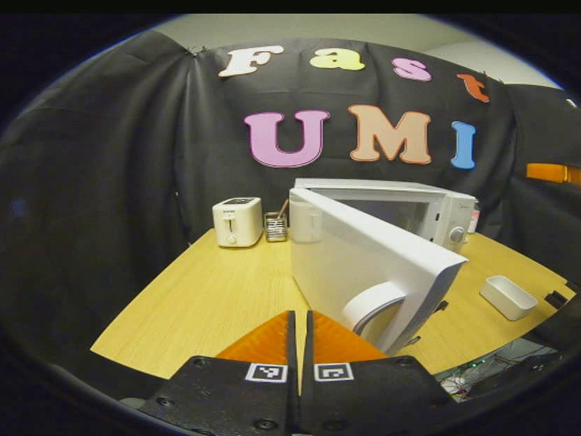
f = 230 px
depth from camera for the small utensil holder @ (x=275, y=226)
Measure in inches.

approximately 31.1 inches

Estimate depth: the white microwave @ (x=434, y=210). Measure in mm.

approximately 417 millimetres

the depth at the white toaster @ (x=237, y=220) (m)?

approximately 0.650 metres

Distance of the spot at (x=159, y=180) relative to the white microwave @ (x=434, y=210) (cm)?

approximately 88.3 centimetres

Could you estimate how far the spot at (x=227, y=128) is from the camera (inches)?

approximately 30.6 inches

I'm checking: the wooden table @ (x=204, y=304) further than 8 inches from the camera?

yes

